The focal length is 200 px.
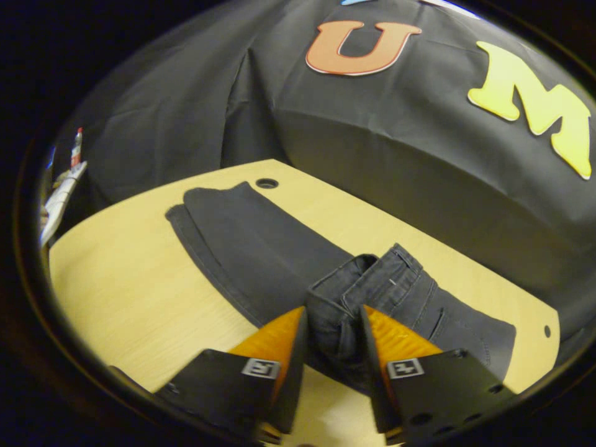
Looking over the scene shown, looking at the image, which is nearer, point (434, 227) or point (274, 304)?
point (274, 304)

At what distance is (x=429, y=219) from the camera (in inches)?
14.55

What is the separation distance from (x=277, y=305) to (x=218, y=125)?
2.298 ft

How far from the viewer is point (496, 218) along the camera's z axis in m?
0.254

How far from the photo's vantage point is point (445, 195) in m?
0.321

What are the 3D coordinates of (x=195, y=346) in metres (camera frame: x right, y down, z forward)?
(-0.113, 0.137, 0.145)

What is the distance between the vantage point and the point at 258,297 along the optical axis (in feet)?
0.669

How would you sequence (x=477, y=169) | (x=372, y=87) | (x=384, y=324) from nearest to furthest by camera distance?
(x=384, y=324), (x=477, y=169), (x=372, y=87)

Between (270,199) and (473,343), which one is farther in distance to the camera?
(270,199)

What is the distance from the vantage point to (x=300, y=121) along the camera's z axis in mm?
491

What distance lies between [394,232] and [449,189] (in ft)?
0.518

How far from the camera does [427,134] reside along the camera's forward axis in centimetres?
29.2

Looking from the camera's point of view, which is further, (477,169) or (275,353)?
(477,169)

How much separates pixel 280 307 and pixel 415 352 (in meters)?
0.151

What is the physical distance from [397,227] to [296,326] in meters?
0.360

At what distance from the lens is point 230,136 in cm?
61.7

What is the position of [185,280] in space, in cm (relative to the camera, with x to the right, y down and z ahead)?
(-14.5, 7.8, 21.1)

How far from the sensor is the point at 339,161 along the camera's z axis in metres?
0.463

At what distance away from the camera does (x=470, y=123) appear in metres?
0.218

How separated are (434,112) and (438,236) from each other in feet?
1.028

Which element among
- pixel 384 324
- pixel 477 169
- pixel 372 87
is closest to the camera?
pixel 384 324

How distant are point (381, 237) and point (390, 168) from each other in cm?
17.4

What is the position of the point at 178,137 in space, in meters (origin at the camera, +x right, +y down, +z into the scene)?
(-0.523, -0.401, 0.652)
